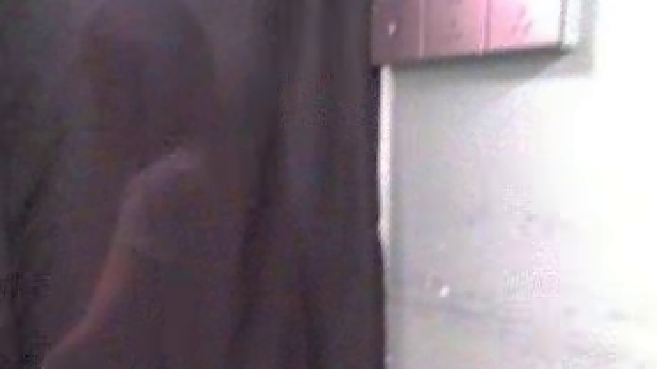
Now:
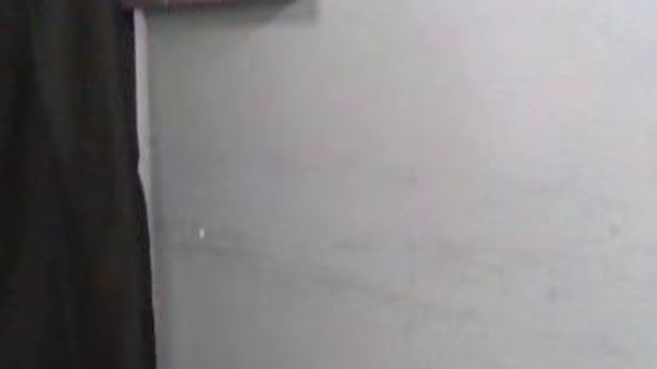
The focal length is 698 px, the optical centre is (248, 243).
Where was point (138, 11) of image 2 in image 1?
[386, 66]
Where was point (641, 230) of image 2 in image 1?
out of view
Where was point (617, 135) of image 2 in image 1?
out of view
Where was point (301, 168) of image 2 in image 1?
[566, 231]
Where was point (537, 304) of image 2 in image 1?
out of view
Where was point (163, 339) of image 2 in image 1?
out of view
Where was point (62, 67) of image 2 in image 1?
[310, 122]
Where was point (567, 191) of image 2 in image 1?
out of view
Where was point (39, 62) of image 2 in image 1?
[288, 117]
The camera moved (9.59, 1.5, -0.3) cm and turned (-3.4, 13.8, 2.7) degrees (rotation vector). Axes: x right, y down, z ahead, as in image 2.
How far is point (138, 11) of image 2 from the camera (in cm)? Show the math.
In image 1: (386, 66)
Lens distortion: small
Without the rotation = (386, 66) rotated by (3.4, -13.8, -2.7) degrees = (208, 22)
Shift in x = 208 - 138 = 70 px
Pixels from centre = 208 - 248 = -40 px
Depth = (focal length * move right - pixels from centre * move ahead) / shift = (698 * 9.59 - (-40) * (-0.3)) / 70 = (6693.82 - 12) / 70 = 6681.82 / 70 = 95.5 cm
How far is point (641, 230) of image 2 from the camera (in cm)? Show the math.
In image 1: out of view, so can't triangulate
Depth by eye ~ 62.8 cm
